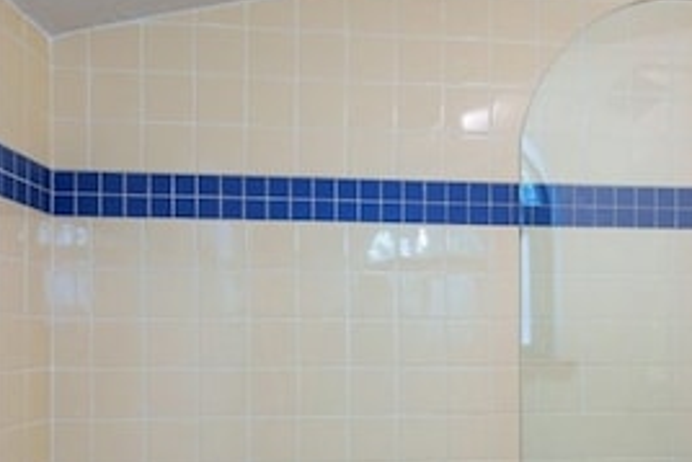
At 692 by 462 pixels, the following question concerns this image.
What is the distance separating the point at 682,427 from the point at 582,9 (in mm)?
1106

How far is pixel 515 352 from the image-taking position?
1.95 meters

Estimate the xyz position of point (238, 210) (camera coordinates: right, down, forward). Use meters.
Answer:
(-0.25, -0.04, 2.03)

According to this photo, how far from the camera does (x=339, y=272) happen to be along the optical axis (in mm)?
1988

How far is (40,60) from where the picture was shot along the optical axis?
207 cm

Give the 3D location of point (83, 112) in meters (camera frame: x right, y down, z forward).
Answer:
(-0.61, -0.27, 2.09)

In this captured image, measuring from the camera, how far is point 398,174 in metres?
2.02

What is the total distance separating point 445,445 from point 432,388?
15 centimetres

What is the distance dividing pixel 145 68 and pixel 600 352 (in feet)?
4.28

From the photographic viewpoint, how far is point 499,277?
197 centimetres

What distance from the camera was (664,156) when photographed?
6.19 feet

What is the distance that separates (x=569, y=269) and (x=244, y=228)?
808mm

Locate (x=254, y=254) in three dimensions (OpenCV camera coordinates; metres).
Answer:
(-0.21, 0.07, 2.01)

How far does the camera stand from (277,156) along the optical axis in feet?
6.71

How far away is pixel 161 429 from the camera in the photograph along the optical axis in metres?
1.97

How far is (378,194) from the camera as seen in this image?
6.60 ft

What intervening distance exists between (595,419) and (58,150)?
4.75 feet

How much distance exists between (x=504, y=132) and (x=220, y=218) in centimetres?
74
